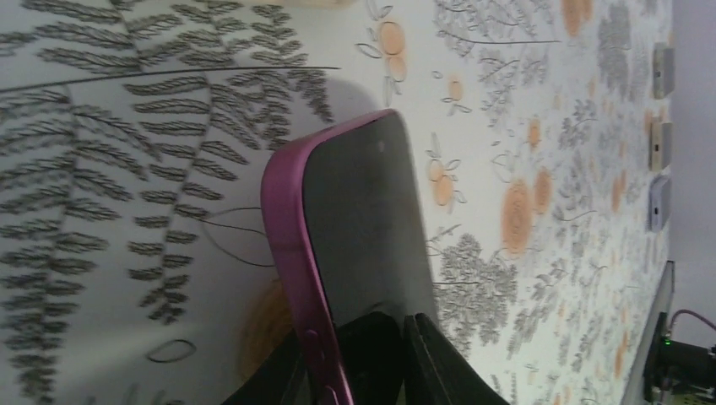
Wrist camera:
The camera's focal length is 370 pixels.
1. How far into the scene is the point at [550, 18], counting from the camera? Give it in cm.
22.8 cm
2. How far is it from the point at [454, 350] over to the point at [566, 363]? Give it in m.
0.270 m
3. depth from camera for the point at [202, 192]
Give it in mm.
80 mm
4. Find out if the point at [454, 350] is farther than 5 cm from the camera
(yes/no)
Yes
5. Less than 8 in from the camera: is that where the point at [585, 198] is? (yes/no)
No
